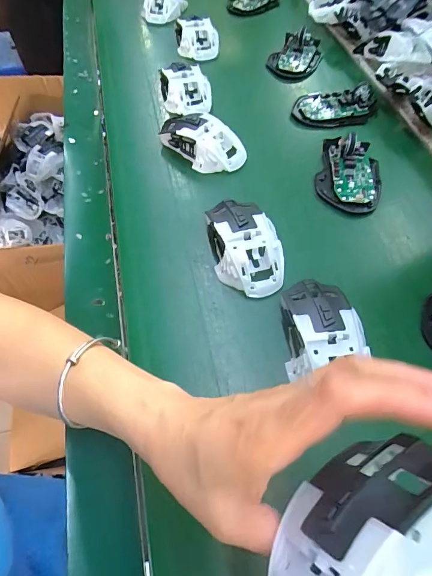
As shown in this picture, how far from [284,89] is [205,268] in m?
0.327

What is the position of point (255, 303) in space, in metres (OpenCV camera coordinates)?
(0.038, 0.014, 0.344)

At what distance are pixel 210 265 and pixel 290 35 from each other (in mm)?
446

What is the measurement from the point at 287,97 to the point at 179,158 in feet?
0.612

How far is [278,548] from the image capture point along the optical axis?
16.1cm

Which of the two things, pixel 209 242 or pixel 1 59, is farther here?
pixel 1 59

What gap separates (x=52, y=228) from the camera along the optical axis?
891 millimetres

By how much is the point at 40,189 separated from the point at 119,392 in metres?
0.769

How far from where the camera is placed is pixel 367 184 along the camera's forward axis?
1.352ft

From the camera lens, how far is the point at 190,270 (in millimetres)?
364

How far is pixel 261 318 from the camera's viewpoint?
333mm

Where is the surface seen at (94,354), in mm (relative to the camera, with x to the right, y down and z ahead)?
(-86, 47, 257)

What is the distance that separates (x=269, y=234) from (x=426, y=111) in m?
0.276

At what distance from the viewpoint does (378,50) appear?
0.530 m

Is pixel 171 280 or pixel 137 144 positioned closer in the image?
pixel 171 280

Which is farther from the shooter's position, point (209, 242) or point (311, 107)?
point (311, 107)

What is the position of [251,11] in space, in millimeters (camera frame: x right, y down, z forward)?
(63, -492, 649)

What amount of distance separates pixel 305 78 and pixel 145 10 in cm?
32.4

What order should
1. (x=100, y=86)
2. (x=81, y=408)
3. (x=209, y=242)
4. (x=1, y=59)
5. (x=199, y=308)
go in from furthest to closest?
(x=1, y=59) → (x=100, y=86) → (x=209, y=242) → (x=199, y=308) → (x=81, y=408)

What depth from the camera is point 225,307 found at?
1.119 feet

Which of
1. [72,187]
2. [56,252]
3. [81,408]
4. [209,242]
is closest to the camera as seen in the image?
[81,408]

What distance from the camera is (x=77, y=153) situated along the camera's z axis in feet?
1.520

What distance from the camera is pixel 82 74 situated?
21.66 inches
